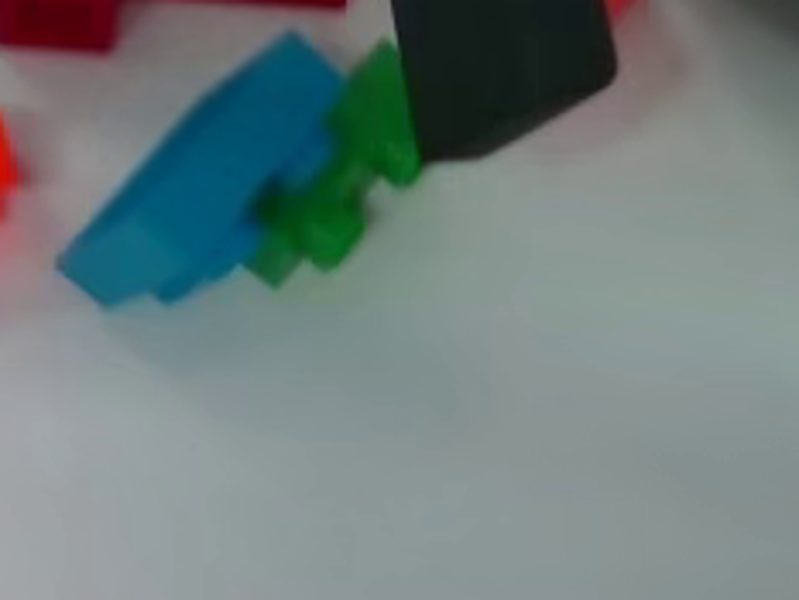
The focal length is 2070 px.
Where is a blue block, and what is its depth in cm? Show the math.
Pixel: (176, 228)
Edges: (113, 304), (328, 64)
Size in the image = sqrt((328 - 113)^2 + (304 - 64)^2) = 322 px
Actual size: about 3.9 cm
Depth = focal length * actual size / size in the image = 2070 * 3.9 / 322 = 25.1 cm
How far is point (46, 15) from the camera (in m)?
0.27
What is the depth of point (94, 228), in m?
0.25
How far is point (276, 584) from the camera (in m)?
0.24
